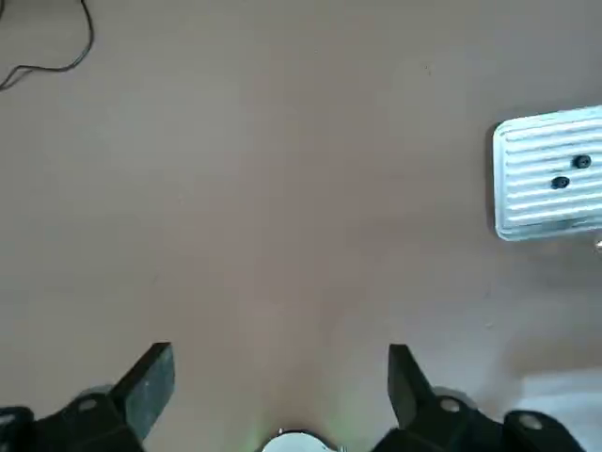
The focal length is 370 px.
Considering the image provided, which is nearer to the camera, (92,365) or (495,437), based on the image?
(495,437)

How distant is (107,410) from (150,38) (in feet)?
1.994

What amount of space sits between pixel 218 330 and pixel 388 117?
1.567ft

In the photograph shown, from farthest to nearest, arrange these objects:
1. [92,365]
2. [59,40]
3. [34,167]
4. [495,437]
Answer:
[92,365], [34,167], [59,40], [495,437]

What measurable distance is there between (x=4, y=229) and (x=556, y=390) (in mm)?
1060

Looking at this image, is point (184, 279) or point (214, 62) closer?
point (214, 62)

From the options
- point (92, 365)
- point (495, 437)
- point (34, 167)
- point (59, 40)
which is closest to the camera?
point (495, 437)

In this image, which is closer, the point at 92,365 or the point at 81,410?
the point at 81,410

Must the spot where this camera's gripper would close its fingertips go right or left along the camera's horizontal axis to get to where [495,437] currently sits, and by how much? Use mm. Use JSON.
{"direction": "right", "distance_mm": 57}

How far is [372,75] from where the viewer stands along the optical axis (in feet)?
1.870

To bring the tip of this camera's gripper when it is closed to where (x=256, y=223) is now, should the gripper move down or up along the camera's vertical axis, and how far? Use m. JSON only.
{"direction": "up", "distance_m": 0.064}

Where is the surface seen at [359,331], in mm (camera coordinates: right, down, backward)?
(105, 185, -672)

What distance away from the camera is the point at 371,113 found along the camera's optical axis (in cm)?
58.3

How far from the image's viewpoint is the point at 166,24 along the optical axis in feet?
1.820

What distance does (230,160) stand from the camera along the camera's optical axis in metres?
0.602

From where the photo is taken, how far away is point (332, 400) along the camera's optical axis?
2.320 ft

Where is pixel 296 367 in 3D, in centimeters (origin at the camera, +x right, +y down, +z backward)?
(-1.1, 25.9, -69.0)

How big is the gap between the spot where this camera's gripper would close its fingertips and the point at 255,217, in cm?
47.9

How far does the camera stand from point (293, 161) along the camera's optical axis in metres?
0.602

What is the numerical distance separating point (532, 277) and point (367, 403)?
15.19 inches

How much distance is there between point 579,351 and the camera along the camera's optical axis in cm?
67.8

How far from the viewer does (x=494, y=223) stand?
0.623 m

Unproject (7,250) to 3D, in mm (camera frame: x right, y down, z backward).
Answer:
(-522, 35, -641)

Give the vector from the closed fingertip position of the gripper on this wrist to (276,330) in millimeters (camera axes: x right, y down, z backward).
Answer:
(-41, 131, -516)

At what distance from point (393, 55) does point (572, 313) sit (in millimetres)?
558

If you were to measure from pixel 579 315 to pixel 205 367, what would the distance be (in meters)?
0.701

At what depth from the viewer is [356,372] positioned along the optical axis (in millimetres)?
692
